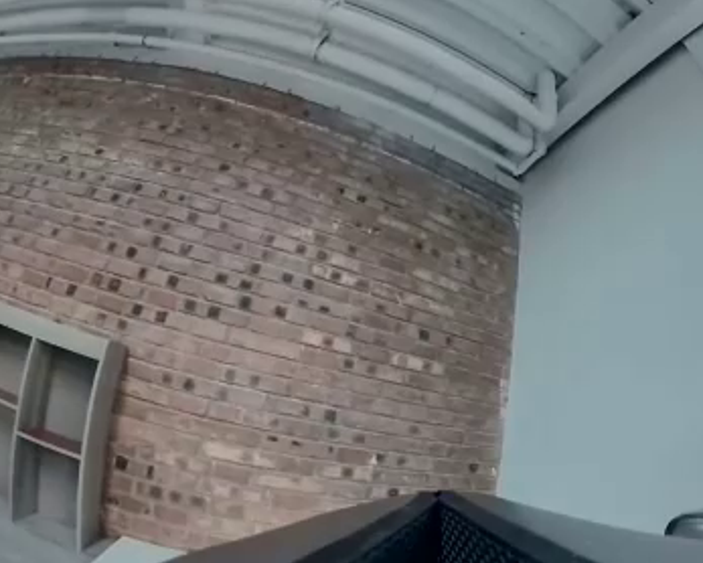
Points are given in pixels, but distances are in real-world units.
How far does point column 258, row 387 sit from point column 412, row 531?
Approx. 942 mm

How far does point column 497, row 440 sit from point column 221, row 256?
Approx. 1215 mm

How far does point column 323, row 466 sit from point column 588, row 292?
Approx. 1115 mm

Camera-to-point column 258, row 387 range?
Approx. 924 mm

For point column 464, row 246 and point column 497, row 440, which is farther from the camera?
Point column 464, row 246

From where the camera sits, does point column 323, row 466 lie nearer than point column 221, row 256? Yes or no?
Yes

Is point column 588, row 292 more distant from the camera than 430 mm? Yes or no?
Yes

